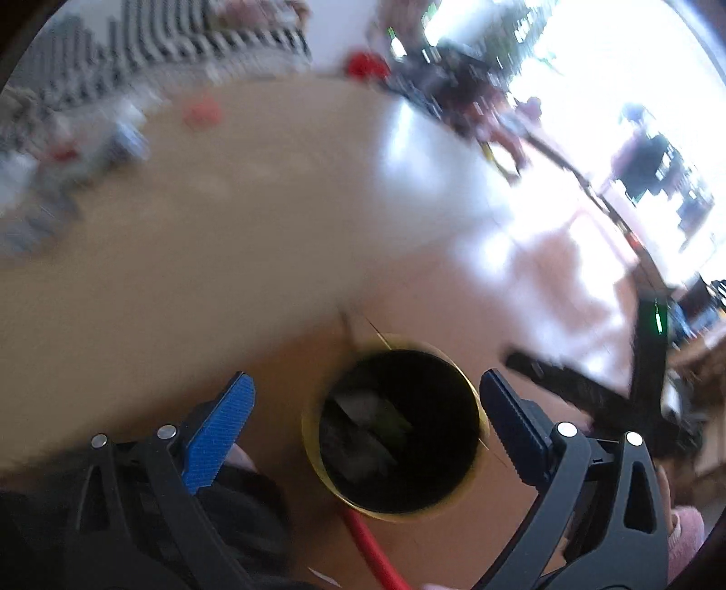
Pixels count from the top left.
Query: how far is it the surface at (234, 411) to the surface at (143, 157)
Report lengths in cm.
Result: 28.6 centimetres
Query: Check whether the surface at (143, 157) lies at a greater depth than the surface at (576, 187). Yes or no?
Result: no
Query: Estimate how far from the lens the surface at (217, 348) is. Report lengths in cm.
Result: 13.2 centimetres
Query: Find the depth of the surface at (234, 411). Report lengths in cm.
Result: 8.6 centimetres
